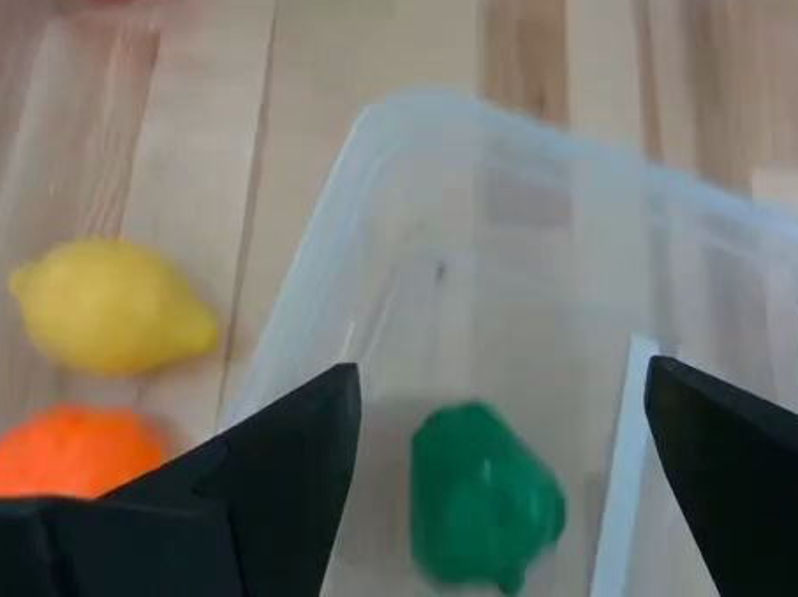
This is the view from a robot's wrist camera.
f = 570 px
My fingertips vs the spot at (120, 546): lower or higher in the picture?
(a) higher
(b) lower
a
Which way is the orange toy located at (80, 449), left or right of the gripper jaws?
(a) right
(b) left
b
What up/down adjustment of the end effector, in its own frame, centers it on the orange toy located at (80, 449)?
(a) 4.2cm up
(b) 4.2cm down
b
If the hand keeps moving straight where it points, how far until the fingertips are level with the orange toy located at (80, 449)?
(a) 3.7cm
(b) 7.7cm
a
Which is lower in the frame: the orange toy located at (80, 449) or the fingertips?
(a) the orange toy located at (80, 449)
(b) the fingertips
a
